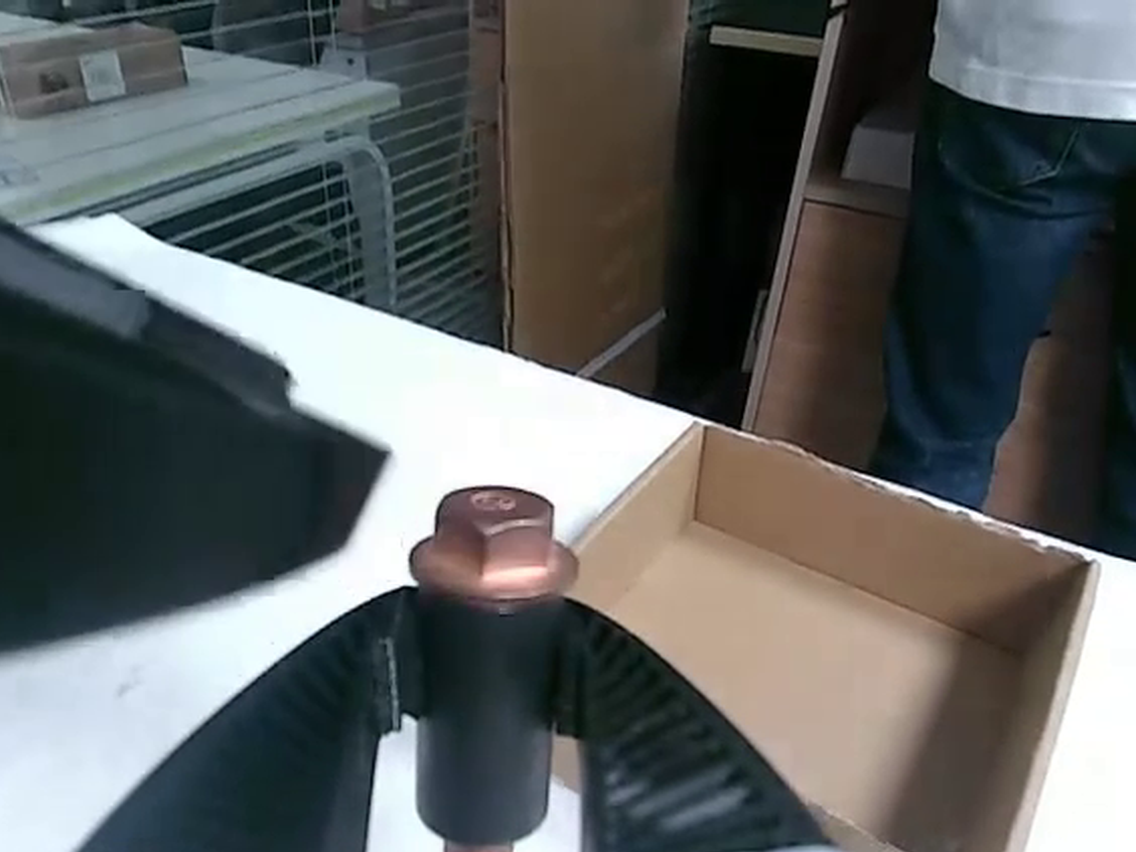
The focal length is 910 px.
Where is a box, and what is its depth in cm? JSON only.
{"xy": [889, 528], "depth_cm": 36.4}
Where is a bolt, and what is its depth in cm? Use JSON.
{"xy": [494, 554], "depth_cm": 11.6}
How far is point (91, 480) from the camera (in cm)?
9.2
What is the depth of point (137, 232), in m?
0.672
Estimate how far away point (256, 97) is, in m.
1.056
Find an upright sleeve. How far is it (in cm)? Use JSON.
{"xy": [482, 776], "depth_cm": 12.9}
